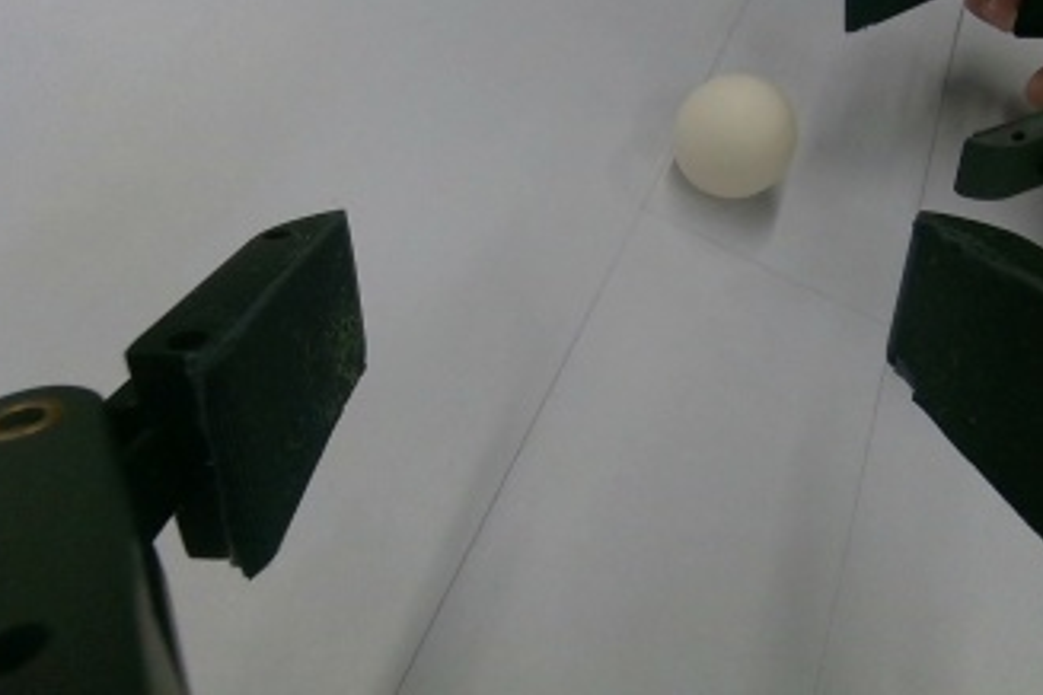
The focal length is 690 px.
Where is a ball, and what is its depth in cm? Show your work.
Position in the image: (735, 132)
Edge pixels: (735, 74), (735, 199)
Size in the image = 199 - 74 = 125 px
Actual size ~ 3.9 cm
Depth = focal length * actual size / size in the image = 690 * 3.9 / 125 = 21.5 cm
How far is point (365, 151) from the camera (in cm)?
22.3
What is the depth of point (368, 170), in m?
0.219
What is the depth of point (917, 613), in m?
0.184
